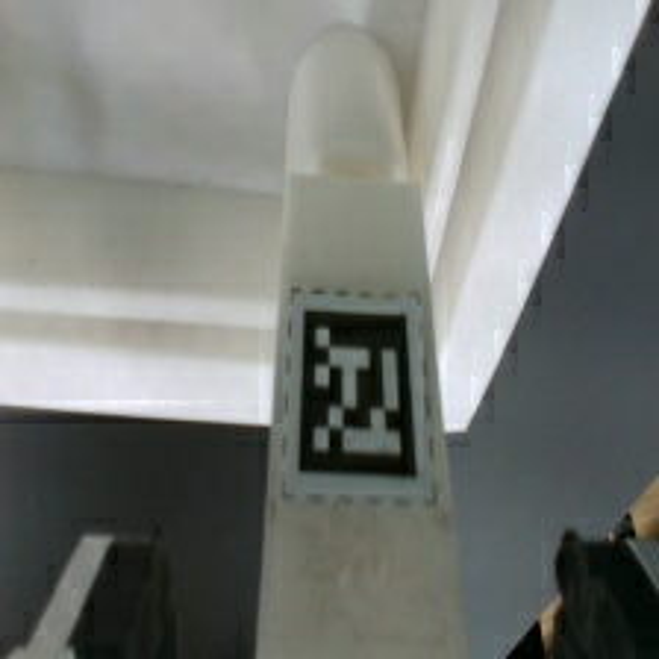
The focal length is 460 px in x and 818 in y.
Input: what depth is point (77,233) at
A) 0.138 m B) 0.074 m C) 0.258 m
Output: A
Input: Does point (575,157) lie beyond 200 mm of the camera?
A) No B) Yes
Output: A
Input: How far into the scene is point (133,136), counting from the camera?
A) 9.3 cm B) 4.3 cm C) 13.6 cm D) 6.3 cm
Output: C
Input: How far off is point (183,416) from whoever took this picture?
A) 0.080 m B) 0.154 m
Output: B
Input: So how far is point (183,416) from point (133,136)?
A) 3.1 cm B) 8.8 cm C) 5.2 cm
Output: C
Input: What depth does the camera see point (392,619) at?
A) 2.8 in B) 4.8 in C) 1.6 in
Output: A
